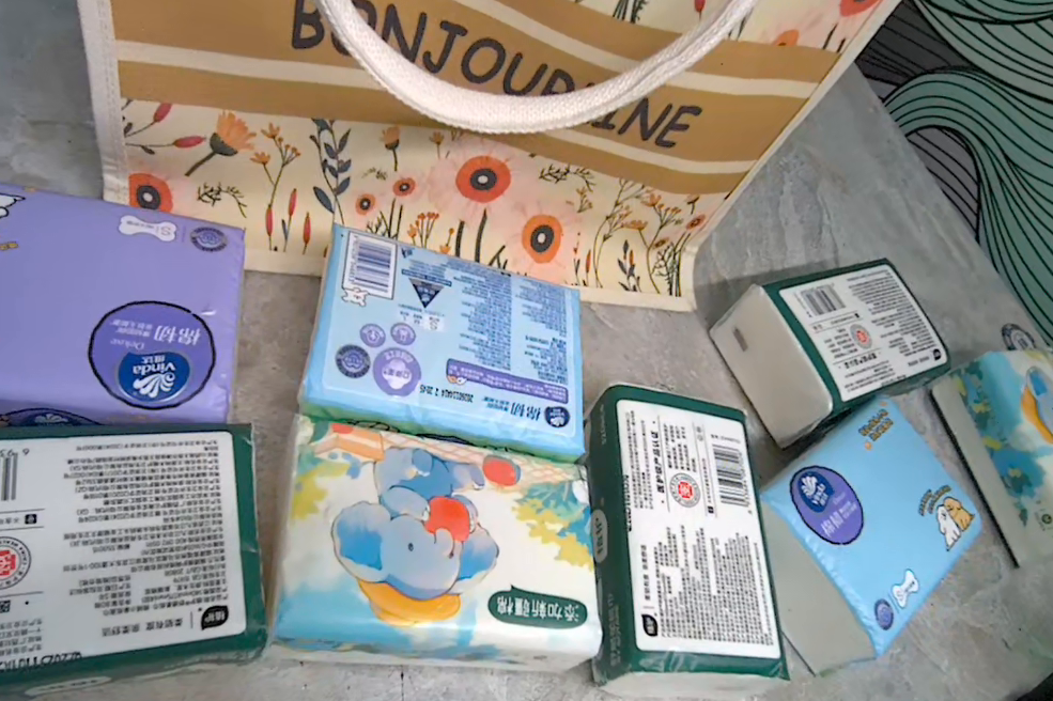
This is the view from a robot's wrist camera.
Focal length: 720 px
Planning a pinch grasp: is the light blue pack @ (x=448, y=342) narrower than the 20 cm finger gap? Write 1 for yes and 0 for no.
Answer: 1
What length does the light blue pack @ (x=448, y=342) have? Roughly is fine.
Answer: about 13 cm
between the light blue pack @ (x=448, y=342) and the purple pack @ (x=28, y=307) which is further from camera
Answer: the light blue pack
Tell me the distance between the purple pack @ (x=28, y=307) and the green-white pack @ (x=34, y=561). Roughly is fine.
Answer: about 10 cm
